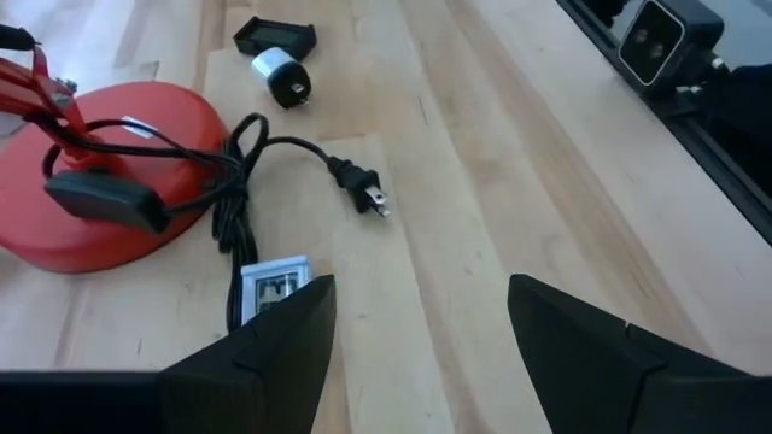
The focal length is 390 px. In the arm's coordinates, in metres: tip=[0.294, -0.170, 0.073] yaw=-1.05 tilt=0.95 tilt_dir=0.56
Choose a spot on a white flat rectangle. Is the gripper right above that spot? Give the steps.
White flat rectangle: at (276, 286)
Going straight down, the gripper lands at: (421, 368)
Gap right in the image: about -0.070 m
Gap up in the image: about 0.038 m
Image right, in the arm's axes = (cos(yaw), sin(yaw)) = (cos(-1.05), sin(-1.05)) = (0.498, -0.867)
Image up, in the arm's axes = (-sin(yaw), cos(yaw)) = (0.867, 0.498)
Move = gap right * image right + gap up * image up = -0.070 * (0.498, -0.867) + 0.038 * (0.867, 0.498) = (-0.002, 0.080) m
Goal = tip + move = (0.294, -0.170) + (-0.002, 0.080) = (0.292, -0.090) m
Length of the move = sqrt((-0.002)^2 + 0.080^2) = 0.080 m
Lined up (within 0.02 m)? 0.080 >= 0.02, so no
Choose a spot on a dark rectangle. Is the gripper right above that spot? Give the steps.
Dark rectangle: at (276, 35)
Going straight down, the gripper lands at: (421, 368)
Gap right in the image: about -0.110 m
Gap up in the image: about 0.270 m
Image right, in the arm's axes = (cos(yaw), sin(yaw)) = (cos(-1.05), sin(-1.05)) = (0.498, -0.867)
Image up, in the arm's axes = (-sin(yaw), cos(yaw)) = (0.867, 0.498)
Move = gap right * image right + gap up * image up = -0.110 * (0.498, -0.867) + 0.270 * (0.867, 0.498) = (0.179, 0.230) m
Goal = tip + move = (0.294, -0.170) + (0.179, 0.230) = (0.473, 0.060) m
Length of the move = sqrt(0.179^2 + 0.230^2) = 0.291 m
Lined up (within 0.02 m)? 0.291 >= 0.02, so no
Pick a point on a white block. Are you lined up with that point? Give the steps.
White block: at (284, 80)
Going straight down, the gripper lands at: (421, 368)
Gap right in the image: about -0.088 m
Gap up in the image: about 0.191 m
Image right, in the arm's axes = (cos(yaw), sin(yaw)) = (cos(-1.05), sin(-1.05)) = (0.498, -0.867)
Image up, in the arm's axes = (-sin(yaw), cos(yaw)) = (0.867, 0.498)
Move = gap right * image right + gap up * image up = -0.088 * (0.498, -0.867) + 0.191 * (0.867, 0.498) = (0.122, 0.171) m
Goal = tip + move = (0.294, -0.170) + (0.122, 0.171) = (0.416, 0.001) m
Length of the move = sqrt(0.122^2 + 0.171^2) = 0.210 m
Lined up (within 0.02 m)? 0.210 >= 0.02, so no
